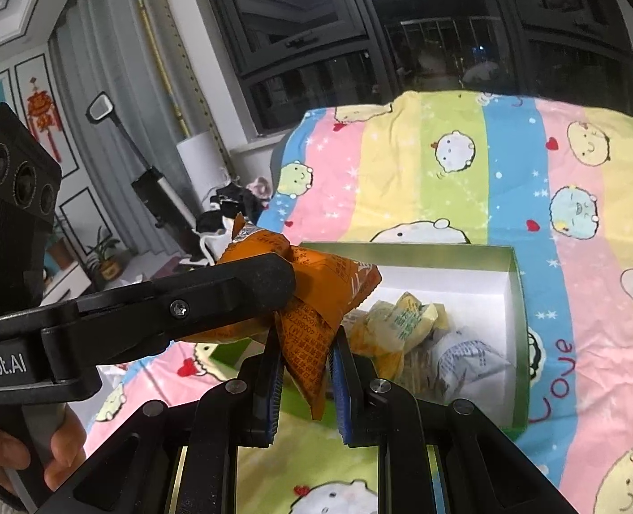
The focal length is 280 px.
### Judge whether the white-and-blue wrapped snack located at (469,359) lies more than 0.3 m away from the camera. Yes or no?
No.

### Judge whether the spot at (240,103) lies more than 0.58 m away from the camera. Yes or no?
Yes.

### Judge whether the spot at (315,110) lies more than 1.5 m away from the camera. Yes or no?
No.

### Judge whether the spot at (394,322) lies more than 0.5 m away from the camera. Yes or no?
No.

### Judge whether the spot at (306,448) lies more than 0.1 m away from the camera. Yes or no?
Yes.

### Judge whether the spot at (122,447) lies more than 0.03 m away from the camera. Yes or no?
Yes.

### How far is the spot at (266,36) to the white-and-blue wrapped snack located at (469,359) in meters?
Roughly 1.356 m.

### what is distance of the spot at (218,308) to the camera
Give it in meters.
Roughly 0.070 m.

